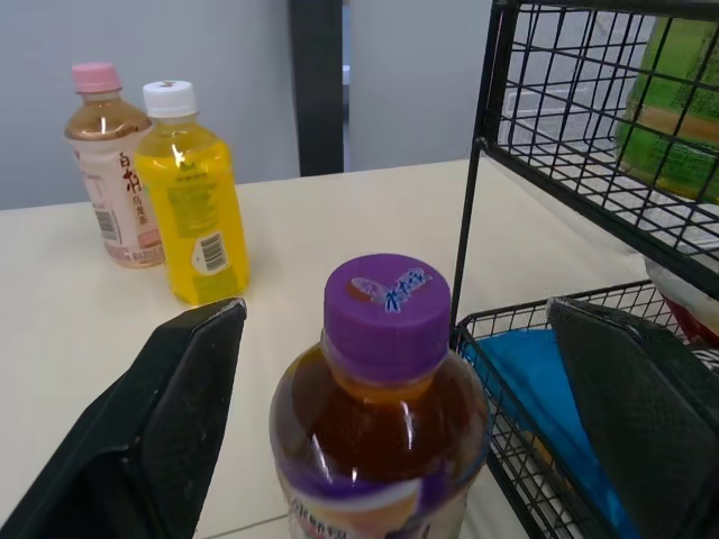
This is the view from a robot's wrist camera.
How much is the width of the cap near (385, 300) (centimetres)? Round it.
3 cm
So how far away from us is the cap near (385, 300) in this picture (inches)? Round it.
4 in
